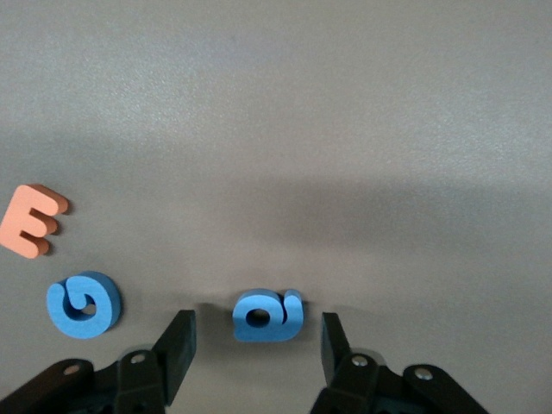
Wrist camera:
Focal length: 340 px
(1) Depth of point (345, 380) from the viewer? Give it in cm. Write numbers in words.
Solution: ten centimetres
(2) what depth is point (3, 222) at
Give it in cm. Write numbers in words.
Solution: fifteen centimetres
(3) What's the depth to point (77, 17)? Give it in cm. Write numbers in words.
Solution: fourteen centimetres
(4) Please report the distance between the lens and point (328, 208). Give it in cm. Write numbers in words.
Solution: sixteen centimetres
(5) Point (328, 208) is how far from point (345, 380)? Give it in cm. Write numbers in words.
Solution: eight centimetres
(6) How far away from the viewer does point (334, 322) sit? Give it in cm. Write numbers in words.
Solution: fifteen centimetres
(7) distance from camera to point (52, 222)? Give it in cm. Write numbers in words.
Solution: sixteen centimetres
